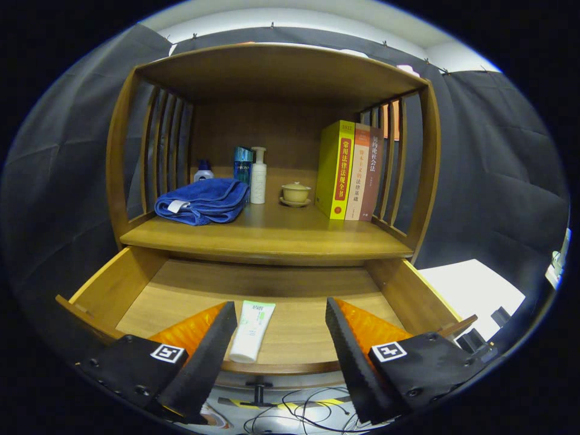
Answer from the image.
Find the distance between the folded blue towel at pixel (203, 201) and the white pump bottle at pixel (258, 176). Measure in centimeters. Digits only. 21.6
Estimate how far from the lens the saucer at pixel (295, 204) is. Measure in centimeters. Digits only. 54.0
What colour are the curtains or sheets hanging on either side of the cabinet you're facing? They are black or very dark grey.
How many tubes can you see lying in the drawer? There is one tube in the drawer.
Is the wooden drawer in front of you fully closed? No, the drawer is pulled open.
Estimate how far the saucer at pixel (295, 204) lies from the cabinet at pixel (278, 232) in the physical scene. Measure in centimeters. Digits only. 20.0
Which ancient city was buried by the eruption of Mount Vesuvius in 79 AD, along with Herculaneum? Pompeii
